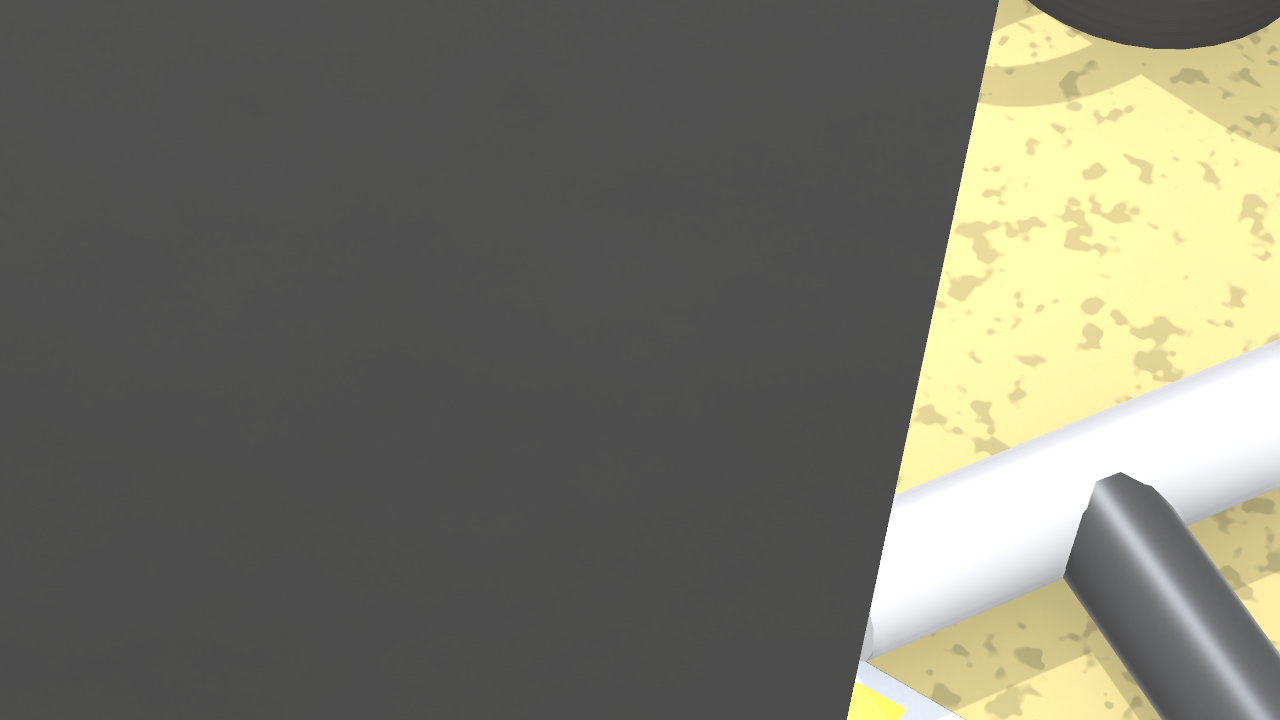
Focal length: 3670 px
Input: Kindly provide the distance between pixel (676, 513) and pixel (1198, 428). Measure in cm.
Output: Approximately 22.7 centimeters.
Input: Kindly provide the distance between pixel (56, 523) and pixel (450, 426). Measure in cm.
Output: Approximately 5.8 centimeters.
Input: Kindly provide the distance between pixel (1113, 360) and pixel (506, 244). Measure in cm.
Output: Approximately 31.4 centimeters.
